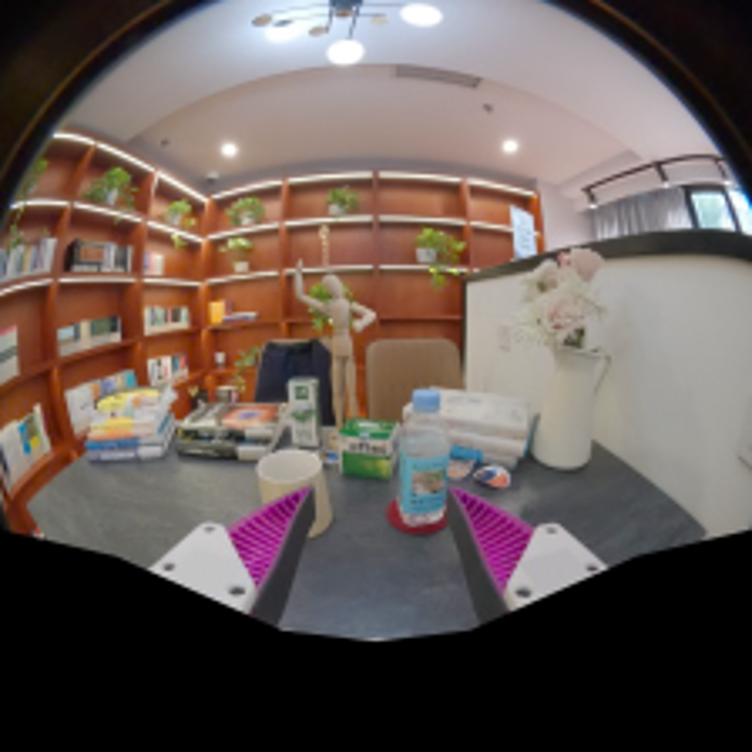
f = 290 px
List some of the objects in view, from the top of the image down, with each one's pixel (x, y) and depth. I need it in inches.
green potted plant: [340, 199], 84.9 in
green potted plant: [246, 209], 83.0 in
green potted plant: [240, 250], 89.6 in
green potted plant: [438, 250], 90.2 in
wooden bookshelf: [209, 283], 92.4 in
wooden mannequin figure: [344, 313], 20.1 in
beige chair: [394, 367], 45.7 in
book stack: [481, 428], 18.8 in
book stack: [233, 431], 20.7 in
white flower vase: [562, 438], 16.4 in
beige cup: [276, 475], 13.9 in
red coaster: [394, 518], 13.8 in

